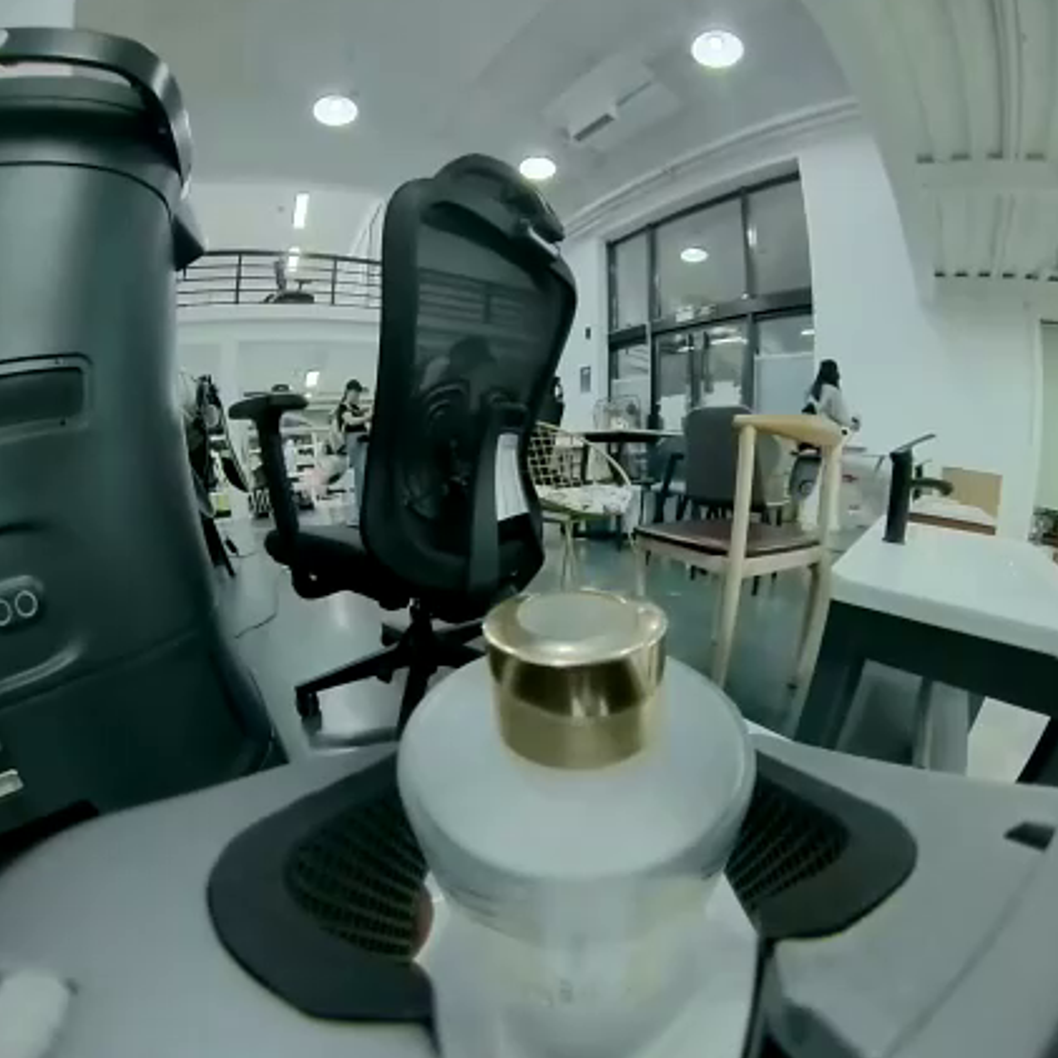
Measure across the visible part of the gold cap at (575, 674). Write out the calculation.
Real size ~ 2.7 cm
Endpoints: (575, 591), (575, 767)
Apparent size = 767 - 591 = 176 px
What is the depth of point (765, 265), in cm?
371.9
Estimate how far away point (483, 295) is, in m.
0.547
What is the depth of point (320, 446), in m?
4.444
